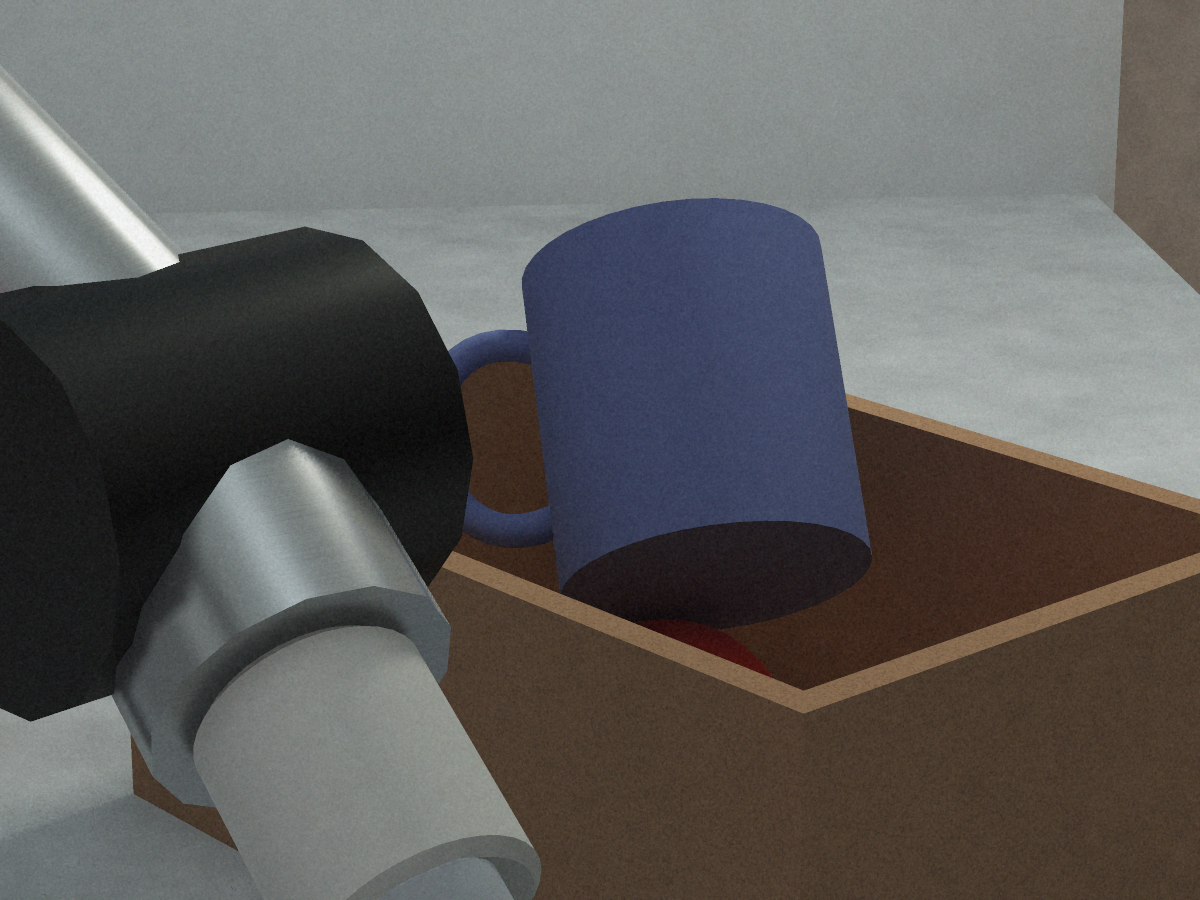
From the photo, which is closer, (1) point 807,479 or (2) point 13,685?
(2) point 13,685

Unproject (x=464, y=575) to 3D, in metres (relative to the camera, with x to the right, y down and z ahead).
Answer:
(-0.036, 0.034, 0.856)

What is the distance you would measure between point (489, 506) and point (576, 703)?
0.822ft

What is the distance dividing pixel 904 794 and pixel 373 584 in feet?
0.669

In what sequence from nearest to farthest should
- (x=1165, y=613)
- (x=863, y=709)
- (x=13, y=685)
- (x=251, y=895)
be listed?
1. (x=13, y=685)
2. (x=863, y=709)
3. (x=1165, y=613)
4. (x=251, y=895)

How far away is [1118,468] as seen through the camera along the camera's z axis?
1.334m

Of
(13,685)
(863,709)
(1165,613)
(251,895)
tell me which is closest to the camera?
(13,685)

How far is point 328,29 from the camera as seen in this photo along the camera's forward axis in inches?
69.09

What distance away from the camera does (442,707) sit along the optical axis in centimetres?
64.2

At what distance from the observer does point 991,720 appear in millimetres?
812

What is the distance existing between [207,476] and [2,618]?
0.192 ft

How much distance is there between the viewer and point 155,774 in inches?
25.77

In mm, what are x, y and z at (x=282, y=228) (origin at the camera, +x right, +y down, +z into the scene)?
(-174, -121, 1743)

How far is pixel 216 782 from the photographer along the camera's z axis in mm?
641

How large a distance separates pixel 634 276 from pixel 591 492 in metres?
0.064

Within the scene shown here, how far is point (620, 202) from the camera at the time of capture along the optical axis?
179.9 centimetres

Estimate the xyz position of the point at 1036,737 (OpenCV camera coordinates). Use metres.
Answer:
(0.113, 0.075, 0.826)

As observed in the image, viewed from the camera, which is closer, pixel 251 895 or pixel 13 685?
pixel 13 685

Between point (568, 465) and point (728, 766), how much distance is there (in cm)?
14.8

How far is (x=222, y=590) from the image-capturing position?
2.094 feet

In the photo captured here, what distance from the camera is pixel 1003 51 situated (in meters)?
1.792

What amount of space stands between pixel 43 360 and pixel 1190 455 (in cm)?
79.8

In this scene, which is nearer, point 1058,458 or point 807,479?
point 807,479
